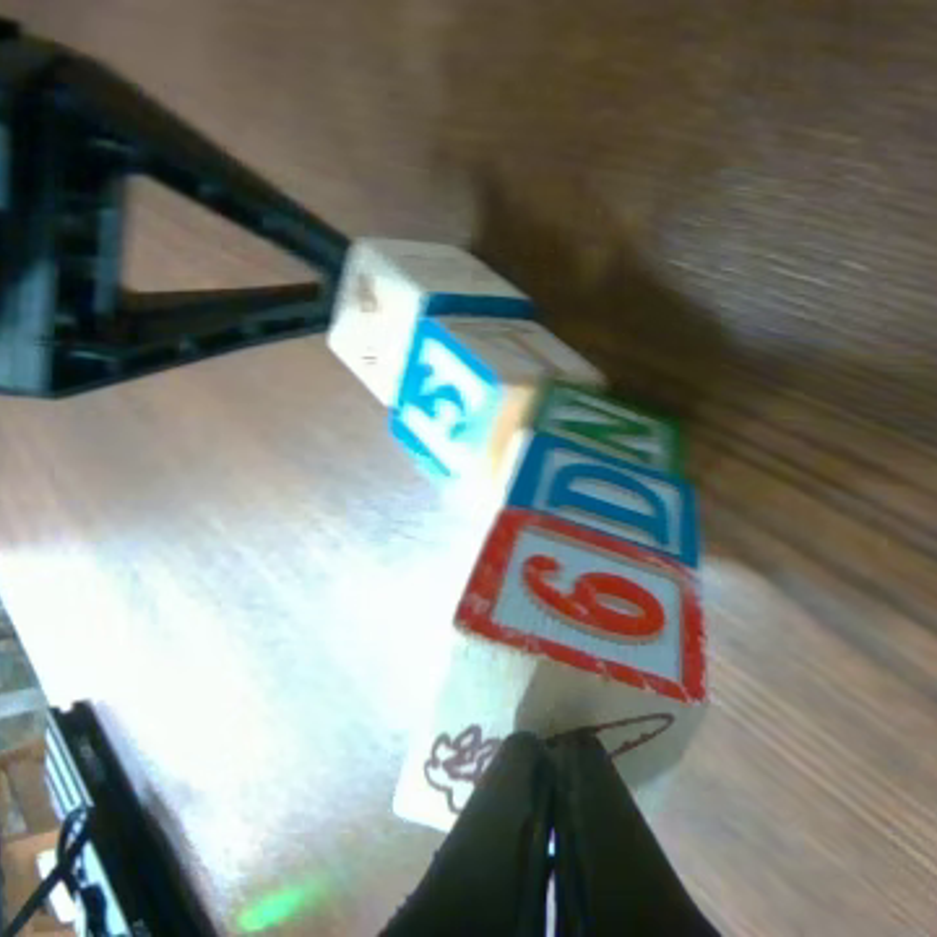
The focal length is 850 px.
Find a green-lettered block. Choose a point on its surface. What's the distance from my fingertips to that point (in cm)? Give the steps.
Where the fingertips would meet: pixel (545, 776), depth ~ 9.5 cm
Green-lettered block: pixel (597, 420), depth ~ 16.0 cm
Forward = object depth - fingertip depth = 16.0 - 9.5 = 6.5 cm
Right of the fingertips ~ 1.0 cm
Down from the fingertips ~ -4.3 cm
Total distance = sqrt(forward**2 + right**2 + down**2) = sqrt(6.5**2 + 1.0**2 + (-4.3)**2) = 7.9 cm
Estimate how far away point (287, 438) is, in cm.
29.5
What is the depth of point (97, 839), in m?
0.448
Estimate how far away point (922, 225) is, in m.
0.133
